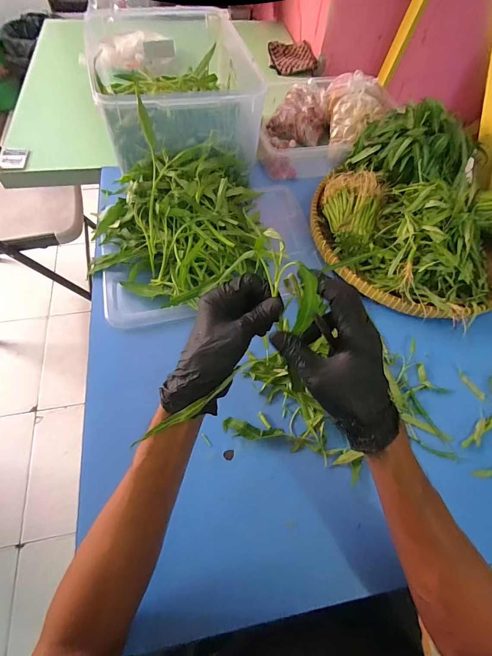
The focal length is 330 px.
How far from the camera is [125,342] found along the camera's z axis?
1.651 feet

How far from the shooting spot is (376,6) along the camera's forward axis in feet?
2.722

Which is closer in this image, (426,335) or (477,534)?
(477,534)

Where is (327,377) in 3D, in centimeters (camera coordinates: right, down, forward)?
(7.1, 4.3, 28.5)

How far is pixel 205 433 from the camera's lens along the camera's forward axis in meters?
0.438

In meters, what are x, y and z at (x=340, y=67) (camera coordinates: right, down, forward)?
(0.267, -0.737, 0.925)

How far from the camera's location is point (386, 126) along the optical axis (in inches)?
25.10

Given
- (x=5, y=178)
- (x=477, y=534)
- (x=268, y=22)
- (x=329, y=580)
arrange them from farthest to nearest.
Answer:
(x=268, y=22) → (x=5, y=178) → (x=477, y=534) → (x=329, y=580)

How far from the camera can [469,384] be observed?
504 mm

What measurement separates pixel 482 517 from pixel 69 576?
48.4 centimetres

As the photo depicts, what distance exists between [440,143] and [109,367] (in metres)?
0.687

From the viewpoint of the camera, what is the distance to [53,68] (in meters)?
0.843

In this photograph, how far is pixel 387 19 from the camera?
846 millimetres

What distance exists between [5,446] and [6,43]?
1888 mm

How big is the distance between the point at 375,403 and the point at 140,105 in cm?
50.7

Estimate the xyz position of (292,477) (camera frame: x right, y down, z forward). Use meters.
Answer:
(0.061, 0.195, 0.427)

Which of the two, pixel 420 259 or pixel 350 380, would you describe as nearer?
pixel 350 380

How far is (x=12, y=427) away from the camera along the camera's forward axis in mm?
1102

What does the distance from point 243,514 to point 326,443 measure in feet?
0.458

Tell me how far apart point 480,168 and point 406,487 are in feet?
2.247

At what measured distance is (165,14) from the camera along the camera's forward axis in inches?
34.76

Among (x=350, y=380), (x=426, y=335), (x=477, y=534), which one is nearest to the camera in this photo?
(x=350, y=380)
